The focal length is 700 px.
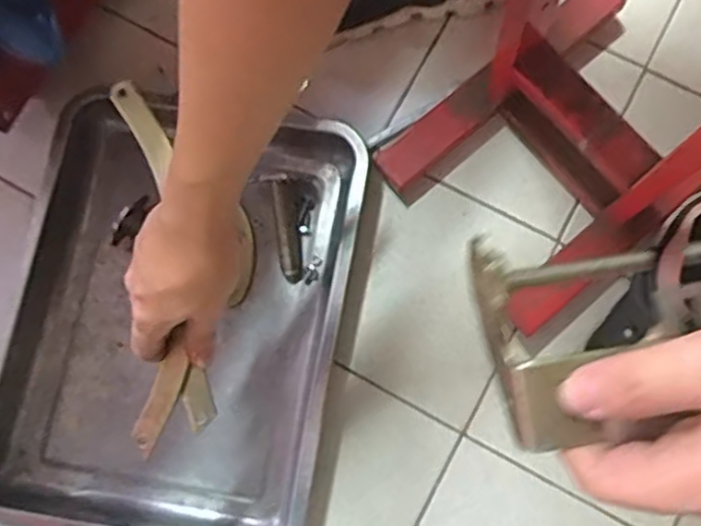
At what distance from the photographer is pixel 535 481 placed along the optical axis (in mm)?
615

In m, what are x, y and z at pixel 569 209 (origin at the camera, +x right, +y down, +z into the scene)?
(0.209, -0.051, 0.651)

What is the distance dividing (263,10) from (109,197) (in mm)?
439

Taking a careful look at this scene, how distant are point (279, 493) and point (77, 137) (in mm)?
369

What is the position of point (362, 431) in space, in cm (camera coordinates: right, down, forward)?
(1.1, 15.1, 63.4)

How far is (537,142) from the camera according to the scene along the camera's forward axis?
25.62 inches

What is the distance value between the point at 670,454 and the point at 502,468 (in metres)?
0.432

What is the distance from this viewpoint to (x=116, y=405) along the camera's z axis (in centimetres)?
64.2

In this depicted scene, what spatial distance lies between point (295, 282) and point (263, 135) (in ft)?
0.982

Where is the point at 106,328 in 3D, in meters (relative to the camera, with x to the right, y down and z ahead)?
(-0.222, 0.060, 0.656)

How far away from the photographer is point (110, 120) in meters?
0.671

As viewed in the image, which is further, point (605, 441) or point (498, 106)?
point (498, 106)

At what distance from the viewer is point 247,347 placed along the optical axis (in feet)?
2.130

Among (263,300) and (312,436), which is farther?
(263,300)

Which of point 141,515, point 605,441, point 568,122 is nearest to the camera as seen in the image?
point 605,441

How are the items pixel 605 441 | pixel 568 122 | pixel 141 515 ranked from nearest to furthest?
pixel 605 441
pixel 568 122
pixel 141 515

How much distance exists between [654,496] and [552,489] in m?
0.430

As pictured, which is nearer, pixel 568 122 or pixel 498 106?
pixel 568 122

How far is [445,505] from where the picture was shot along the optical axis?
0.615m

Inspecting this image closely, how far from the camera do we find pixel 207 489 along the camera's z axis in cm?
62.7

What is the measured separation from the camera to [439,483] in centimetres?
61.9

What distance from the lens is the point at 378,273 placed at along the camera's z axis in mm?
653

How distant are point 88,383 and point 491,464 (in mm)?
368
